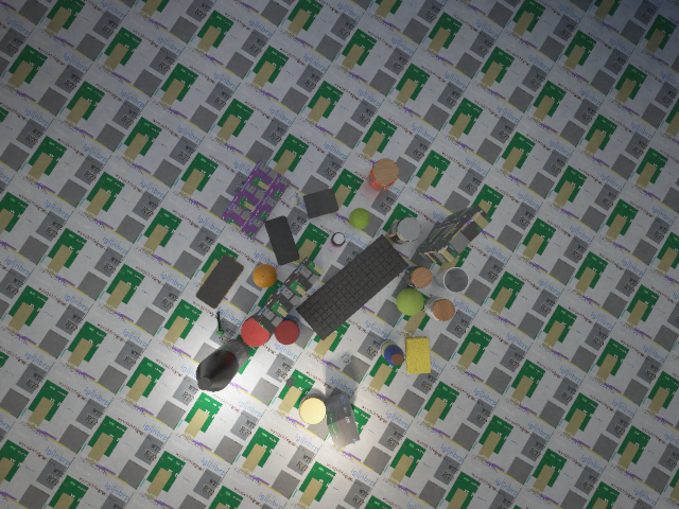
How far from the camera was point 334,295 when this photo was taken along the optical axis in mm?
1178

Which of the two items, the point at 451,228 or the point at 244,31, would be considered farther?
the point at 244,31

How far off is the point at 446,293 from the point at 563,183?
1.746ft

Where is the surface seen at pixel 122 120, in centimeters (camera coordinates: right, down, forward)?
(-67.1, -41.5, 117.5)

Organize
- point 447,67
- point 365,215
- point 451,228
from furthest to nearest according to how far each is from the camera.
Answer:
1. point 447,67
2. point 365,215
3. point 451,228

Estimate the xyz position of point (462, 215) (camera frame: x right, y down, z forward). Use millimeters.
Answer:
(336, -106, 1042)

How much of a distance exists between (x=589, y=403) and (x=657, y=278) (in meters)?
0.47

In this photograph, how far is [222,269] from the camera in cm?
116.8

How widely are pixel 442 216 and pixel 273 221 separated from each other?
540mm

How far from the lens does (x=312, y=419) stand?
114.1 cm

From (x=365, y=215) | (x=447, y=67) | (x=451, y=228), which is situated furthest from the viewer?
(x=447, y=67)

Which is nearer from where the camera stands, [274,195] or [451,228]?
[451,228]

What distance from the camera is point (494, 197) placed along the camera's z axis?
4.039ft

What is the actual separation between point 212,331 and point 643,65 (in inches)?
65.39

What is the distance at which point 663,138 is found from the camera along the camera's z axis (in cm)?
126.9

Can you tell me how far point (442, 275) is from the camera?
111.5cm

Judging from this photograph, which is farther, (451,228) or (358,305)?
(358,305)

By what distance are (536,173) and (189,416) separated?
1.34 m

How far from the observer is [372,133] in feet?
3.99

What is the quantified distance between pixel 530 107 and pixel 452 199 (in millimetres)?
406

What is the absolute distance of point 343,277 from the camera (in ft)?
3.87

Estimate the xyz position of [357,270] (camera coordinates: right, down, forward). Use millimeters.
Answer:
(54, 51, 1182)

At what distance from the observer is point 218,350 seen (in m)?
1.01
